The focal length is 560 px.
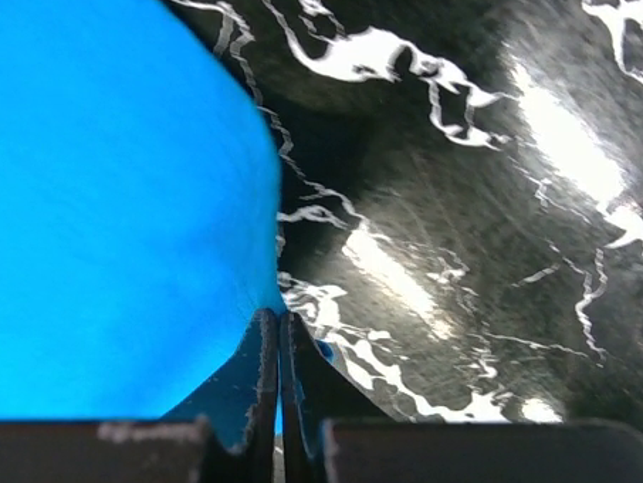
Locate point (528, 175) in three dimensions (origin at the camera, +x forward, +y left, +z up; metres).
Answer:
(0.178, -0.065, 0.021)

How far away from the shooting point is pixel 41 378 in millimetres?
274

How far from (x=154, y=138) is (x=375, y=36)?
0.277ft

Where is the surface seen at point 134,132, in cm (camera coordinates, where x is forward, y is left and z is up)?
(19.6, 6.7, 3.9)

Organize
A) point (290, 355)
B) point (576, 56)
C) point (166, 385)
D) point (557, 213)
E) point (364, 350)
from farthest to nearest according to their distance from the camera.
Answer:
point (166, 385) > point (364, 350) > point (557, 213) > point (576, 56) > point (290, 355)

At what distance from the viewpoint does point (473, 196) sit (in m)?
0.185

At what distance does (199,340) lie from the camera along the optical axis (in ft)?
0.788

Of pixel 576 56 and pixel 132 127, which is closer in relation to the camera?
pixel 576 56

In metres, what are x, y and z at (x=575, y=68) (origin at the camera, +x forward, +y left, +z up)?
(0.161, -0.071, 0.049)

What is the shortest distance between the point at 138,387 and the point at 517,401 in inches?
6.71

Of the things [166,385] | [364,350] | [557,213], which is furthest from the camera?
[166,385]

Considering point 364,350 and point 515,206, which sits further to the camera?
point 364,350

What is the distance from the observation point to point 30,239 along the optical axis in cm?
23.0

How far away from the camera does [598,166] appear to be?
0.568 feet

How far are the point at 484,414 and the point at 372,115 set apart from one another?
0.131 m

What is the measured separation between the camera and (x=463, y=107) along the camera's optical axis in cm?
17.2

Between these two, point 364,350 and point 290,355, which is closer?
point 290,355

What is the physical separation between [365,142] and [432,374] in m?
0.099

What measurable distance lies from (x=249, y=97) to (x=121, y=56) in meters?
0.045

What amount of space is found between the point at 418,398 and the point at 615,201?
107mm

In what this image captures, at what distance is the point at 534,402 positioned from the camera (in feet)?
0.724

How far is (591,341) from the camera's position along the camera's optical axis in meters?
0.203

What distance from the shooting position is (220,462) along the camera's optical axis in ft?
0.138
